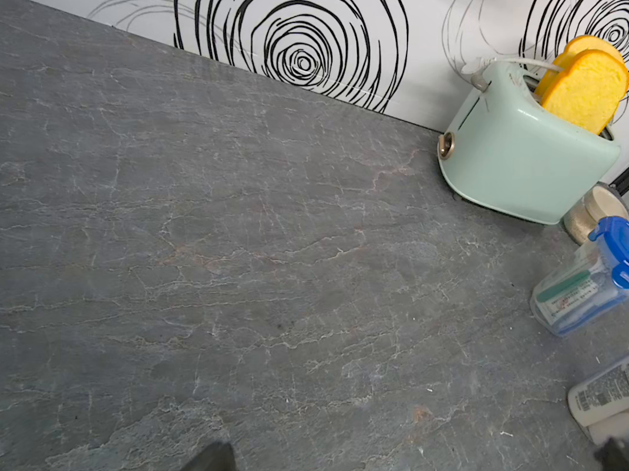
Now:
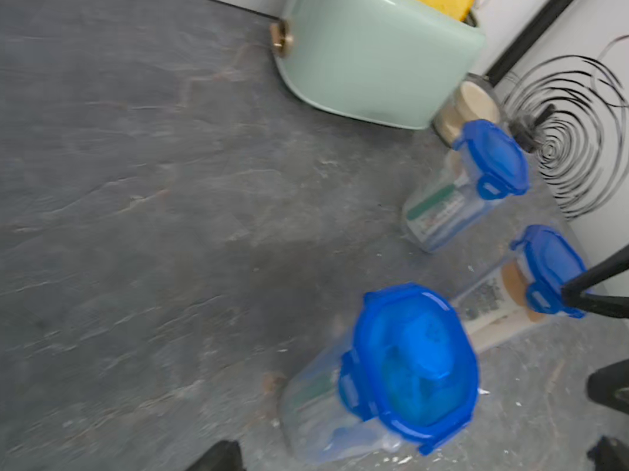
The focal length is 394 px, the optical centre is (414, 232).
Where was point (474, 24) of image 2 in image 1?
[610, 138]
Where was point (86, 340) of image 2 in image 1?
[303, 344]
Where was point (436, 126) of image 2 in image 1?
[565, 224]
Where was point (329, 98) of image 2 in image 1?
[477, 192]
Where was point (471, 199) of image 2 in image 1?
[605, 286]
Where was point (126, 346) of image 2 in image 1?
[326, 356]
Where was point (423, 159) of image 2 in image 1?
[552, 251]
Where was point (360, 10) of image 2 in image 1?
[514, 126]
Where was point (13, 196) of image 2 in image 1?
[273, 238]
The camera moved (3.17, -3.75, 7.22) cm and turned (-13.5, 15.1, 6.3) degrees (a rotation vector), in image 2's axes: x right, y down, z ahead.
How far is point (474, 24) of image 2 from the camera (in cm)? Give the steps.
Match in image 1: (610, 138)
Lens distortion: small, but non-square pixels can throw off triangulation
Estimated depth ≈ 50.3 cm
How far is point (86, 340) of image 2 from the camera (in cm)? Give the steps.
Match in image 1: (303, 344)
Lens distortion: small, but non-square pixels can throw off triangulation
Estimated depth ≈ 25.8 cm
